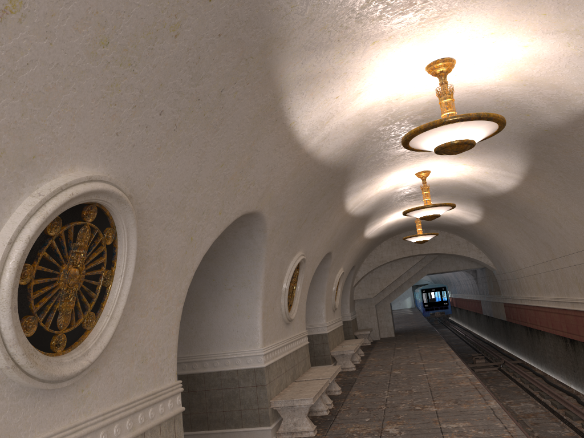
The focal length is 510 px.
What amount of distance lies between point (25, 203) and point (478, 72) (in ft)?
15.4

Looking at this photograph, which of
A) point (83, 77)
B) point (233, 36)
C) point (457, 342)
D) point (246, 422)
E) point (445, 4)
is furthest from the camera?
point (457, 342)

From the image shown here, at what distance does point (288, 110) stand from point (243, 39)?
1355 millimetres

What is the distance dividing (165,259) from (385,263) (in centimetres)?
1581

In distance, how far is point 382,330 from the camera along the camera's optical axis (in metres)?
21.2

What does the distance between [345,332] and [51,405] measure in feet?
53.7

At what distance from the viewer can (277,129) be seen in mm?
4819

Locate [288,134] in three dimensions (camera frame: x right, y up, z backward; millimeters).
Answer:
(-37, 851, -5081)

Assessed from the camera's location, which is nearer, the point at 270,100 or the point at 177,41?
the point at 177,41

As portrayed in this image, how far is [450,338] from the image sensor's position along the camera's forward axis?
2915 cm

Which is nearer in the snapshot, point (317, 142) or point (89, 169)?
point (89, 169)

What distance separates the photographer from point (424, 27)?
4393 mm

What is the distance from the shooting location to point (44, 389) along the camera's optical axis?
2.78 meters

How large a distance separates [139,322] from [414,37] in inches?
132

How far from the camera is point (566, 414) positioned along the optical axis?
33.3ft

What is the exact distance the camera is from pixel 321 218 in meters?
8.80

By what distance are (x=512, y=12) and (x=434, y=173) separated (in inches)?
233

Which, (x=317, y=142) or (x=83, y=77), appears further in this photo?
(x=317, y=142)

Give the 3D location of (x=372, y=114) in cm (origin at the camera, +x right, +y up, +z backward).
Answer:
(96, 125, -602)

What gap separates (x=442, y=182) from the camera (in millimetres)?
10837

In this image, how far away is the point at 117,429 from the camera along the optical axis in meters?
3.40

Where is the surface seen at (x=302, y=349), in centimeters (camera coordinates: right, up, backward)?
(20, -247, -958)

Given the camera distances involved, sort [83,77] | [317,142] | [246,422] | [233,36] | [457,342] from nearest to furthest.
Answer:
[83,77] → [233,36] → [317,142] → [246,422] → [457,342]
